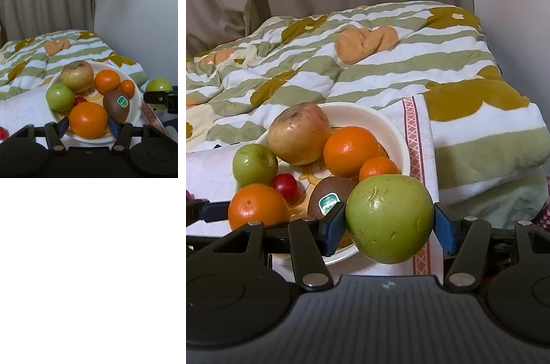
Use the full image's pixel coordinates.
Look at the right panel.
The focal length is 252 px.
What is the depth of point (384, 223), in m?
0.114
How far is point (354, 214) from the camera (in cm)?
12.1
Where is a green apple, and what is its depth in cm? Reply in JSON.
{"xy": [389, 218], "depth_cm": 11.4}
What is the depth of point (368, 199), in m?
0.120
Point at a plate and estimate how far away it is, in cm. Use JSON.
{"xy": [399, 140], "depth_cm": 25.3}
